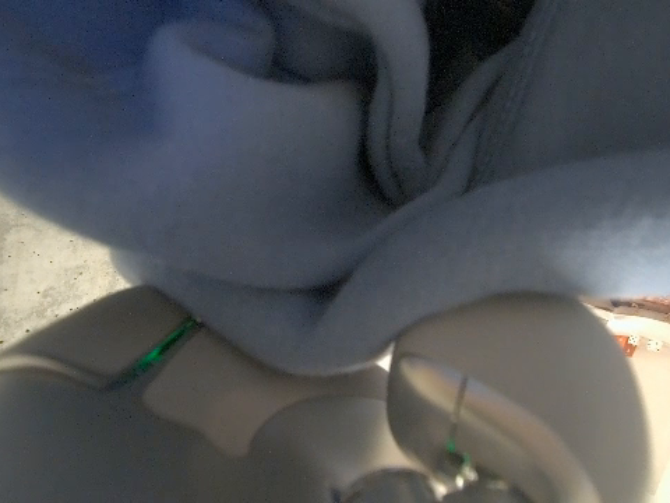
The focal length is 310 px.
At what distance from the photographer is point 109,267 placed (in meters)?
0.418

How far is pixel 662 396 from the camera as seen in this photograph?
1.172 ft

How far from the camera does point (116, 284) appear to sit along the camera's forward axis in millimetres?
430

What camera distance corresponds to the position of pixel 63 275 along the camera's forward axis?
373 millimetres

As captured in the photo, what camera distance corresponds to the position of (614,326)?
1.168ft

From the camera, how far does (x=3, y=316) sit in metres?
0.331

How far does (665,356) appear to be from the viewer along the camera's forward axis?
0.353m

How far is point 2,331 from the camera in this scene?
1.090ft
